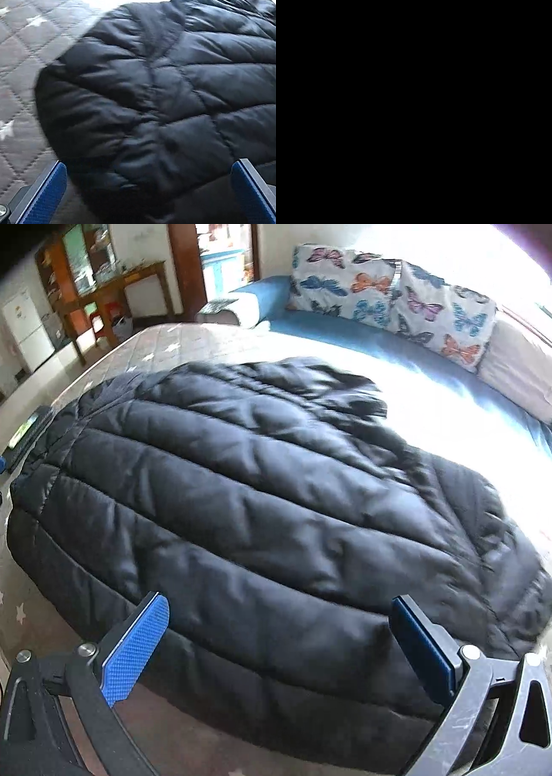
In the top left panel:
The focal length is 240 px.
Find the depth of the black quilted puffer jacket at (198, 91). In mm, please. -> 206 mm.
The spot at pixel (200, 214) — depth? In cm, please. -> 16.2 cm.
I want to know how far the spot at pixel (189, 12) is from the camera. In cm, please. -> 26.4 cm.
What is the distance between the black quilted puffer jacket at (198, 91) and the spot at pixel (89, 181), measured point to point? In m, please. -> 0.120 m.
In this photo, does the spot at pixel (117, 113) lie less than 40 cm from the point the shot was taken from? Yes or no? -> Yes.
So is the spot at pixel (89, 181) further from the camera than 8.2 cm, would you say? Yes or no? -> Yes.
